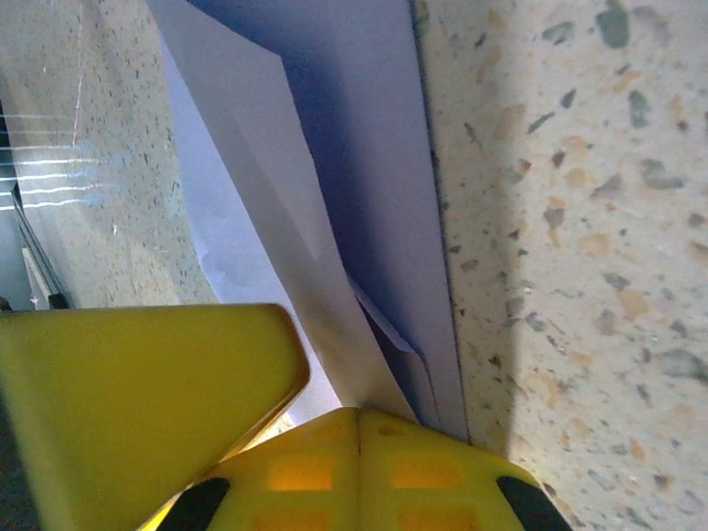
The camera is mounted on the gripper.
How far is the paper @ <249, 146> from the fingertips, broken down into sideways, up-down and forward-back? I need it in m. 0.025 left, 0.054 up and 0.030 forward
